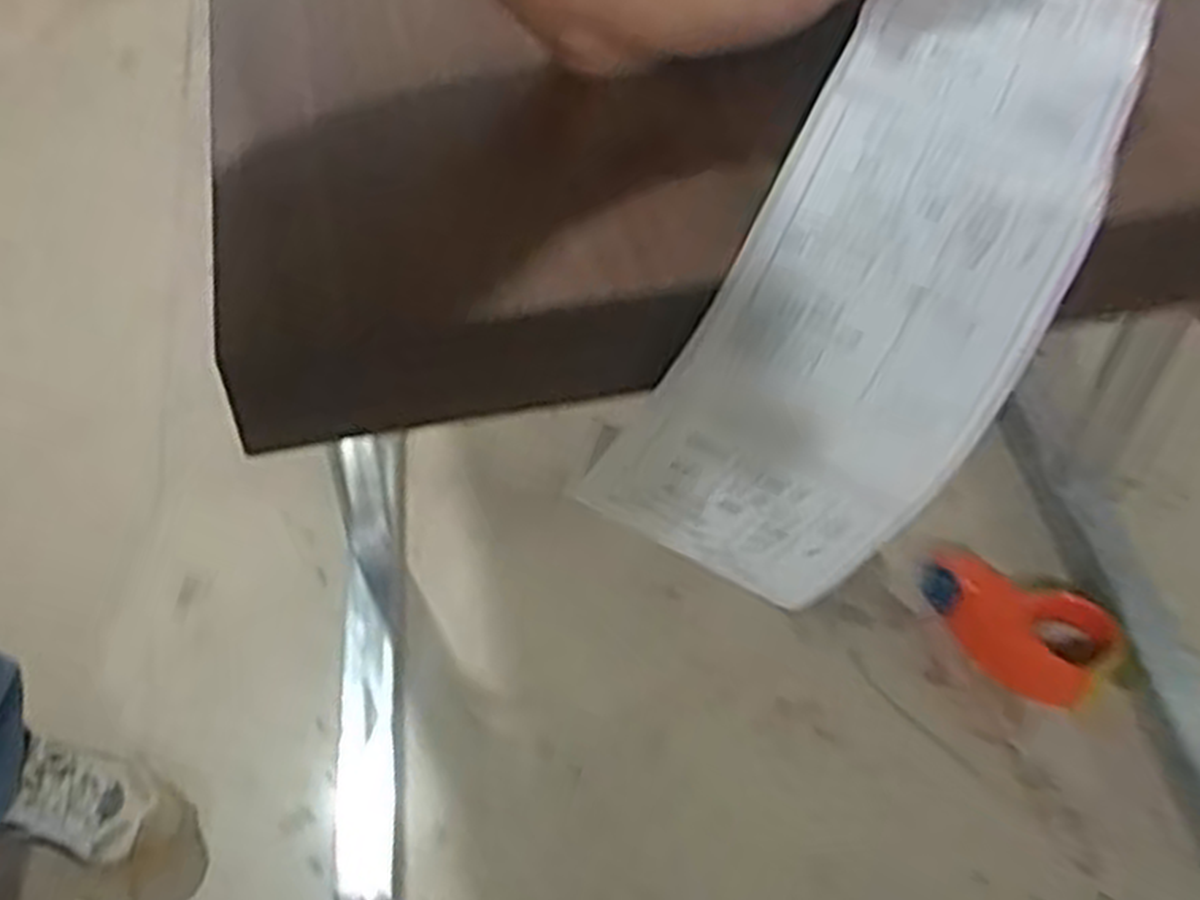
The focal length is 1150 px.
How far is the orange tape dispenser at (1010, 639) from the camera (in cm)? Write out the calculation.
Edges: (919, 580), (1124, 655)
True size ≈ 21.1 cm
Size in pixels = sqrt((1124 - 919)^2 + (655 - 580)^2) = 218 px
Depth = focal length * true size / size in pixels = 1150 * 21.1 / 218 = 111.3 cm
